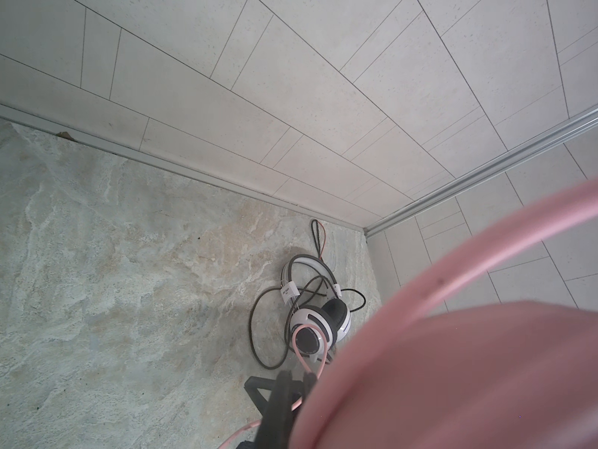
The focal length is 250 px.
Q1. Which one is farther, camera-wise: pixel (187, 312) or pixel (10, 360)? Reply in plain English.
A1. Pixel (187, 312) is the farther one.

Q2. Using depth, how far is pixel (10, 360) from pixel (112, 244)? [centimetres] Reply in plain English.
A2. Just about 17.2 centimeters.

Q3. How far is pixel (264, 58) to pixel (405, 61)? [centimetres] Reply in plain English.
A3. Around 24.2 centimeters, point to point.

